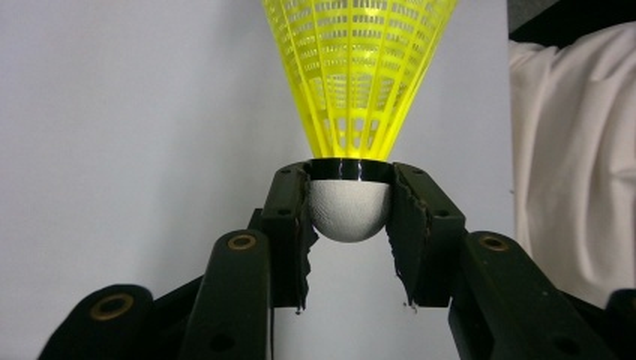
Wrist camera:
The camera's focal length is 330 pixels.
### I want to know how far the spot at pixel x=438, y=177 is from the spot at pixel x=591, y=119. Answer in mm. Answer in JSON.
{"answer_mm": 120}

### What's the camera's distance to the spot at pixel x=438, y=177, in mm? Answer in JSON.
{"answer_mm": 246}

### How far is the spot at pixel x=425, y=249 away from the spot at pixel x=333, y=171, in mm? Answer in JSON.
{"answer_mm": 35}

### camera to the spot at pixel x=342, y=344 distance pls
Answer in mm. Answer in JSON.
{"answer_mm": 215}

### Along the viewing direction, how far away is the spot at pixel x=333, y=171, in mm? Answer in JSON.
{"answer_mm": 98}

